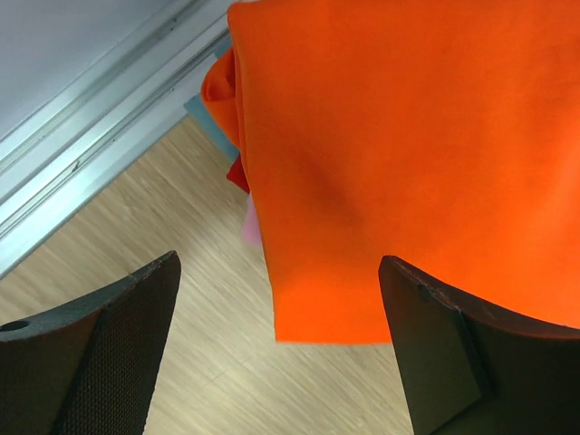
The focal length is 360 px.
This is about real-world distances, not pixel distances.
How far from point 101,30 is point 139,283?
0.247 m

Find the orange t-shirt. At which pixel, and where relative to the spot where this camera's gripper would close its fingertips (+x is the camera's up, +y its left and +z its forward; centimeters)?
(408,154), offset (5.1, -6.3, 3.2)

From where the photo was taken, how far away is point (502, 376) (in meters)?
0.069

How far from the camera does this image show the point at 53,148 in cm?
27.4

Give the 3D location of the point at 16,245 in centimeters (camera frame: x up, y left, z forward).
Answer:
(-1.9, 20.5, 26.3)

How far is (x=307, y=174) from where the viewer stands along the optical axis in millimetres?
186

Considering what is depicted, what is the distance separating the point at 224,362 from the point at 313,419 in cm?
11.4

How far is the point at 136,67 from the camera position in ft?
0.961

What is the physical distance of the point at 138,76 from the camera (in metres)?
0.292

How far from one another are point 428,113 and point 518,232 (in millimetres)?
81

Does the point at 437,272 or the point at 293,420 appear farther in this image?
the point at 293,420

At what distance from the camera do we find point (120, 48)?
0.290 metres

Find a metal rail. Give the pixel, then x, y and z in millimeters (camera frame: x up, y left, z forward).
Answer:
(82,154), at (51, 162, 275)

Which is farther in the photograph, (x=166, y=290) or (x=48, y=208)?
(x=48, y=208)

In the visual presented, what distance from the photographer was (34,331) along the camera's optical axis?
71 millimetres

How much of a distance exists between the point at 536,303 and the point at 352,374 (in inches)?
8.05

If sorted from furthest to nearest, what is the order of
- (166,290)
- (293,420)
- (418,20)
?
(293,420), (418,20), (166,290)

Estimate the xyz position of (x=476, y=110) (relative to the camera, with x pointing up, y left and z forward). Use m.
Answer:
(0.055, -0.093, 0.176)

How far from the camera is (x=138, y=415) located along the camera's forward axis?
0.349 feet
